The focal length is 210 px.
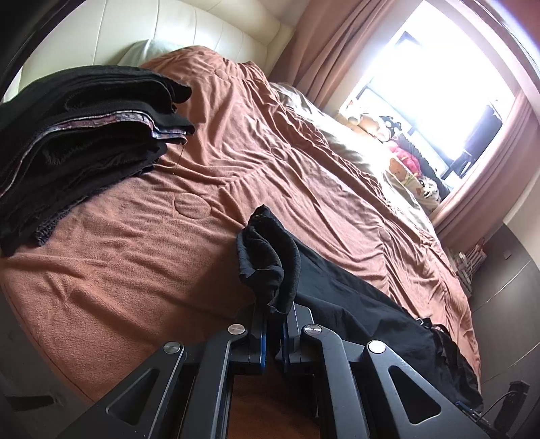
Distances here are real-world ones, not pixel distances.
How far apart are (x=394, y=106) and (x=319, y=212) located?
2271 millimetres

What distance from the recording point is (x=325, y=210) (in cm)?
49.8

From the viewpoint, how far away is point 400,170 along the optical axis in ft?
4.604

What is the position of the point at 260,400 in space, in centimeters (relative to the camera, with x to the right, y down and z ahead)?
(-1.0, 15.6, 15.0)

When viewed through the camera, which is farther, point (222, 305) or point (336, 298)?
point (336, 298)

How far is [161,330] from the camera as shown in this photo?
0.153 m

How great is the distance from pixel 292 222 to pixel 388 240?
37.2cm

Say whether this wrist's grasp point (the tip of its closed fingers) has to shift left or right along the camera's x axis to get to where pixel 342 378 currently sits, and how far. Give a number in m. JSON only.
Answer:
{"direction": "right", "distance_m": 0.022}

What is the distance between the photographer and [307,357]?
0.066m

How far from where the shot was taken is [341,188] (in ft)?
1.948

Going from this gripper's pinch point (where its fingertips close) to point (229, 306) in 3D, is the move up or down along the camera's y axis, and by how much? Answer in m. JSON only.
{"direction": "down", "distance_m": 0.042}

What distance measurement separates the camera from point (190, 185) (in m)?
0.301

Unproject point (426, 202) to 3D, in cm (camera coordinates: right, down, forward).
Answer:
(135.3, -27.8, 142.3)

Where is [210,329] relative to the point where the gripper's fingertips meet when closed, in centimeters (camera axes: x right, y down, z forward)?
(-5.8, 5.8, 5.0)

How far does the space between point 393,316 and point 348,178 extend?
1.641 feet

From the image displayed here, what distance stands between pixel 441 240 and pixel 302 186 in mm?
1721

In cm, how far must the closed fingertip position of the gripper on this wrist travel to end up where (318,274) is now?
19.1

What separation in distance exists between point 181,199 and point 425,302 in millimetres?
671

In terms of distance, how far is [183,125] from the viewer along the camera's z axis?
0.232 meters

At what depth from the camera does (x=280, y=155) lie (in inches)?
22.09

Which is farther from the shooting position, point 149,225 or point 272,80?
point 272,80

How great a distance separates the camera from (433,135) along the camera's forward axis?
1.686 m

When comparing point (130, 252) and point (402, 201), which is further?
point (402, 201)

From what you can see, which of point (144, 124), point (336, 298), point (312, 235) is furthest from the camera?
point (312, 235)

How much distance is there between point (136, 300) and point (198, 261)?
0.088 meters

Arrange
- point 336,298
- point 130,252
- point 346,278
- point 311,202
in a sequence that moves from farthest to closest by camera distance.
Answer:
point 311,202 > point 346,278 > point 336,298 > point 130,252

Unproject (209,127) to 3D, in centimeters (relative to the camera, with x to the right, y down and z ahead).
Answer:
(-14.8, -25.7, 44.0)
